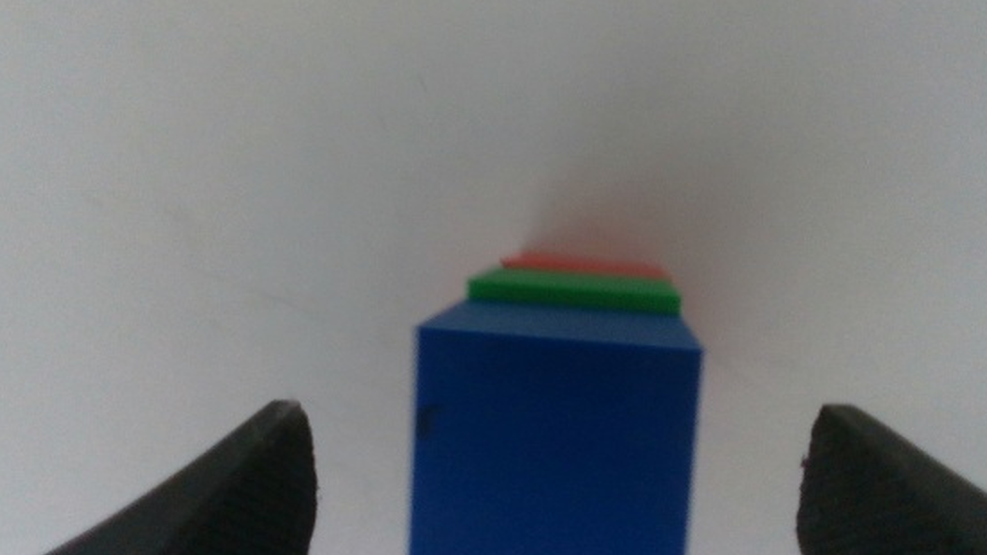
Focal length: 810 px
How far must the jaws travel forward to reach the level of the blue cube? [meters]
0.027
